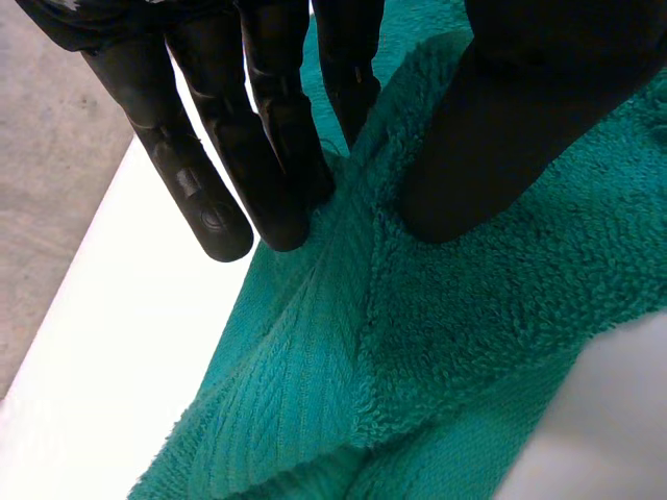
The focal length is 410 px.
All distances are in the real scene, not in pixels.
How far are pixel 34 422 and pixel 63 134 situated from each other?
1.226ft

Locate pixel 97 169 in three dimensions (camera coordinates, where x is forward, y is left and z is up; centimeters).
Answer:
(58.8, 34.3, 12.2)

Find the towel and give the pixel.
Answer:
[469,344]

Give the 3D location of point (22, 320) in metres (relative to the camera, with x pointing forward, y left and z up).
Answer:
(0.503, 0.387, -0.083)

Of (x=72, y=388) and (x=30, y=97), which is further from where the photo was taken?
(x=30, y=97)

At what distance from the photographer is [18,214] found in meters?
0.513

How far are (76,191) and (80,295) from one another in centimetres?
16.7

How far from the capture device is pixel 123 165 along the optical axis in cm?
60.1

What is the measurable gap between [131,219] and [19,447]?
0.264 meters

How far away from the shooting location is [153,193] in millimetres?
494

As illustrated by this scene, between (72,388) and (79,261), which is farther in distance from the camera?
(79,261)

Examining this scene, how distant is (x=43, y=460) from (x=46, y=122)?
425 millimetres

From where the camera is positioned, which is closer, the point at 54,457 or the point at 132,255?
the point at 54,457

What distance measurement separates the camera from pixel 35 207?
20.77 inches

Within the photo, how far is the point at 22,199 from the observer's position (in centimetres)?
51.8

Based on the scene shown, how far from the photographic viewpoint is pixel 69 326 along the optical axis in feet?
1.537

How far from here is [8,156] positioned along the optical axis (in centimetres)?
51.4

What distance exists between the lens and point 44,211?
1.751 feet
